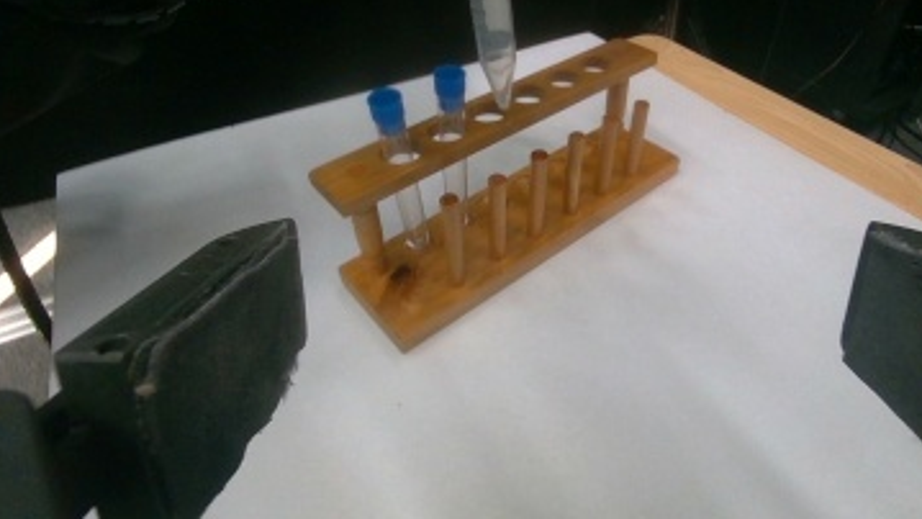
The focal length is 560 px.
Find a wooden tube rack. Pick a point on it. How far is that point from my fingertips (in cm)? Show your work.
Where the fingertips would meet: pixel (559, 242), depth ≈ 11.2 cm
Wooden tube rack: pixel (404, 286), depth ≈ 31.2 cm
Ahead = object depth - fingertip depth = 31.2 - 11.2 = 20.0 cm
Right of the fingertips ≈ -7.1 cm
Down from the fingertips ≈ 3.6 cm
Total distance = sqrt(ahead^2 + right^2 + down^2) = sqrt(20.0^2 + (-7.1)^2 + 3.6^2) = 21.5 cm
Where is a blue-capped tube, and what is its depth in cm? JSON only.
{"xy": [386, 98], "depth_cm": 25.8}
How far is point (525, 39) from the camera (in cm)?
142.0
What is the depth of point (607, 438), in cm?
25.8
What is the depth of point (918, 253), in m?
0.073
